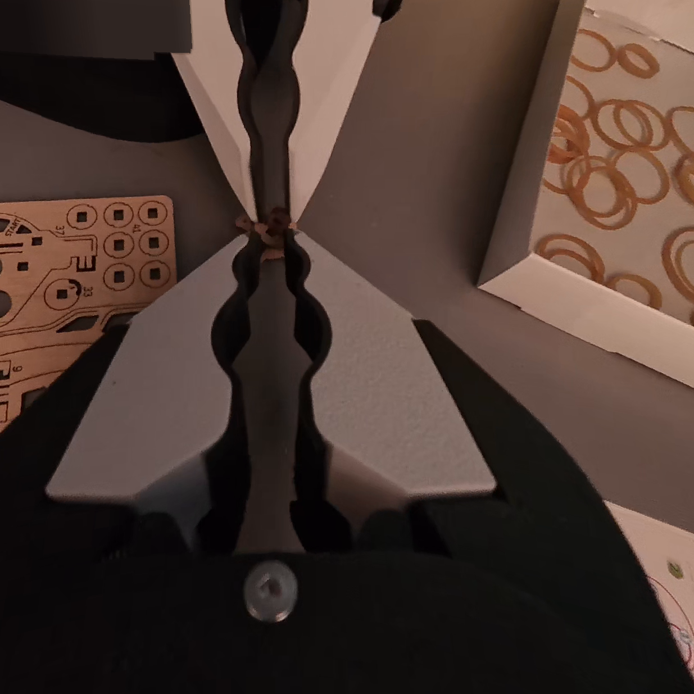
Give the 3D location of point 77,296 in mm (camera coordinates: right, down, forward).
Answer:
(-91, -17, 140)

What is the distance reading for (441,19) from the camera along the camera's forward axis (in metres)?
0.213

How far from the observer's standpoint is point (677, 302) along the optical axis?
8.13 inches

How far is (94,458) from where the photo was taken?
0.067 meters

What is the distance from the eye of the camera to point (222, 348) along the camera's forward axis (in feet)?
0.311

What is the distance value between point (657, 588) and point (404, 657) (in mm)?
156

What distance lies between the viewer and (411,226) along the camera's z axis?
0.183 m

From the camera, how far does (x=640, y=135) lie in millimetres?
225

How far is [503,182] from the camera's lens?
200mm

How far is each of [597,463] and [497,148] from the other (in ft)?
0.429

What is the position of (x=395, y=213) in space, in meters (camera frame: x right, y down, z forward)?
(0.019, -0.056, 0.183)

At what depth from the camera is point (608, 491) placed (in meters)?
0.181

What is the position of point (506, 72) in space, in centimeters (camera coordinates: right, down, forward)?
(7.7, -13.5, 21.6)

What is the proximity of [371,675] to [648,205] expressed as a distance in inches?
9.11

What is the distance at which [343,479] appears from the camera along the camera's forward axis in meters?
0.074

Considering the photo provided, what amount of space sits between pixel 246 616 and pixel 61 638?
19 mm

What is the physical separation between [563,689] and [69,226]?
16.6 cm
